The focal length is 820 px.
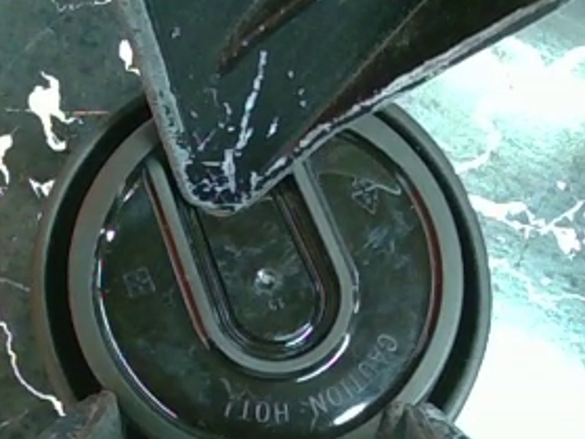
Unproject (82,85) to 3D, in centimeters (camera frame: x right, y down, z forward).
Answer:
(-6.4, -4.1, 25.6)

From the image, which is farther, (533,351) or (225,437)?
(533,351)

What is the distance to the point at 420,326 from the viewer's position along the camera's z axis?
5.86 inches

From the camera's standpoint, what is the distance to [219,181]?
0.142 meters

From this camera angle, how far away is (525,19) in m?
0.111

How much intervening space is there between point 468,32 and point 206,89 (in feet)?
0.128

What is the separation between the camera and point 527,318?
0.261 meters

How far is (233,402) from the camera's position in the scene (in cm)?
14.3

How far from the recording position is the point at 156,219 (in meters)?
0.148

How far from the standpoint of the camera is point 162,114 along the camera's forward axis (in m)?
0.128

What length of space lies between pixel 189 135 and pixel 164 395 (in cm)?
4.6

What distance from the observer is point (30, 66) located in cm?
25.5

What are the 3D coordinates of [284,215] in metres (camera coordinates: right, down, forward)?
(-0.002, 0.000, 0.152)

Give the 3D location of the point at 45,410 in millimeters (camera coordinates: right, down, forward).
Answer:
(-74, 57, 239)

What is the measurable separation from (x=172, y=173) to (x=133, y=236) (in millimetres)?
13

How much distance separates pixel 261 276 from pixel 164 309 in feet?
0.061

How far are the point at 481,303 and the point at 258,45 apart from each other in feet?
0.221

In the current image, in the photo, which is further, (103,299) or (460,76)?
(460,76)

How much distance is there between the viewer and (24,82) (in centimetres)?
25.4
